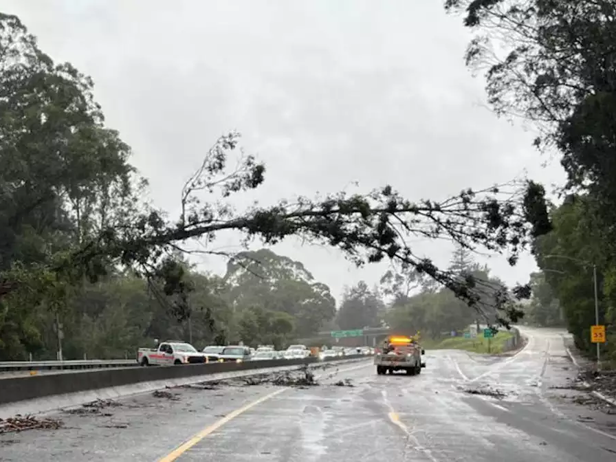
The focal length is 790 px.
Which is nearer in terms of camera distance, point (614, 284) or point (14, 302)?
point (14, 302)

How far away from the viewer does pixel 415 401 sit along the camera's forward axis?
21395mm

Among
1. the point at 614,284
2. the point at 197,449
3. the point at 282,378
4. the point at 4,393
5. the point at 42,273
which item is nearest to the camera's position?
the point at 197,449

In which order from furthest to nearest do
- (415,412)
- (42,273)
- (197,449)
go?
1. (42,273)
2. (415,412)
3. (197,449)

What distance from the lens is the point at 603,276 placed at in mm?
56535

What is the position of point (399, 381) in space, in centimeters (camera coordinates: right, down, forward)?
(378, 630, 3331)

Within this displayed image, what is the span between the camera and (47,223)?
55160mm

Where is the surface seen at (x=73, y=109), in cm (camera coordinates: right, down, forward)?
(-1548, -803, 5155)

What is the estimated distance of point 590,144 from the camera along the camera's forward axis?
31.8m

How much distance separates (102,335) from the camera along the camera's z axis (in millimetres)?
71940

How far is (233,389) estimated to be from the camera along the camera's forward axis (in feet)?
89.3

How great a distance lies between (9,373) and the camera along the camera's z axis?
134 feet

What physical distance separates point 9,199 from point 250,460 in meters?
43.5

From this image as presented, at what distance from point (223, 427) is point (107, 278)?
177 ft

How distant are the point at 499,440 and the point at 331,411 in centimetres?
563

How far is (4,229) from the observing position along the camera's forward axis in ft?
168

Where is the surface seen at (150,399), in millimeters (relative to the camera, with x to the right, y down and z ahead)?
(-4300, 4582, 21361)

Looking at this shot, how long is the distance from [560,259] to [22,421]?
59376 mm

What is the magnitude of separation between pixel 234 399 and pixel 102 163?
3161 centimetres

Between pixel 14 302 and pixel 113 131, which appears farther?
pixel 113 131

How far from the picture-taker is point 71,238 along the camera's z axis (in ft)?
185

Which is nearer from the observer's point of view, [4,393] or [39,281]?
[4,393]

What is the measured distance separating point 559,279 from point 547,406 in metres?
53.2
